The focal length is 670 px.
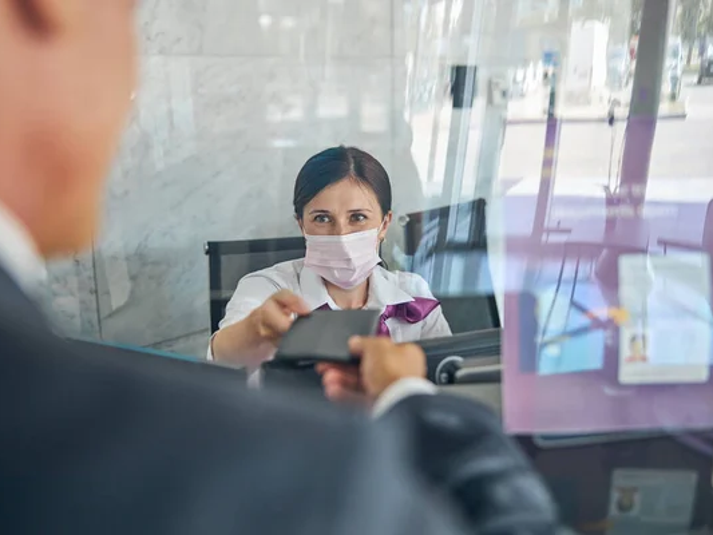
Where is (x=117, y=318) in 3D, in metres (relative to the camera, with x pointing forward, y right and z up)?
(2.11, -0.76, -0.16)

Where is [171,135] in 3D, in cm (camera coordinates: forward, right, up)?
(209, -58, 41)

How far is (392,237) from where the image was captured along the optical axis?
188cm

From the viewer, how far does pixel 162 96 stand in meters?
2.04

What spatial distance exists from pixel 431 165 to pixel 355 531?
2190 millimetres

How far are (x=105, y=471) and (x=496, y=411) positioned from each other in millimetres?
499

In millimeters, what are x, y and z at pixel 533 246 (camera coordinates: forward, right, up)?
(735, 195, 23)

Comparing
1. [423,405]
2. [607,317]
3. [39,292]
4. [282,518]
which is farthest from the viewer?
[607,317]

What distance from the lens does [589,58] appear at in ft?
7.80

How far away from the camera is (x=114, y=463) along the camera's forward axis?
0.28 m

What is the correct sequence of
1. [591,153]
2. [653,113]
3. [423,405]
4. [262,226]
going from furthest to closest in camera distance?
[262,226] → [653,113] → [591,153] → [423,405]

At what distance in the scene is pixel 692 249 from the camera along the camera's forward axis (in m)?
0.80

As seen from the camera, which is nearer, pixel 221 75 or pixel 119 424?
pixel 119 424

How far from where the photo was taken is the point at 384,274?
1.41m

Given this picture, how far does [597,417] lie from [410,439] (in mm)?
328

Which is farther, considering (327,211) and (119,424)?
(327,211)

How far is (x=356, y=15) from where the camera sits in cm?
225

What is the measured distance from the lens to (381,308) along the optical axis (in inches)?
49.9

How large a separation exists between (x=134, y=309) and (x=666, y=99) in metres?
1.78

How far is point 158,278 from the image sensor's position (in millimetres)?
2154

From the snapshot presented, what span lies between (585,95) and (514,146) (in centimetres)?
115

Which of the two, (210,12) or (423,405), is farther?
(210,12)

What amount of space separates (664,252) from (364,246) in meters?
0.71
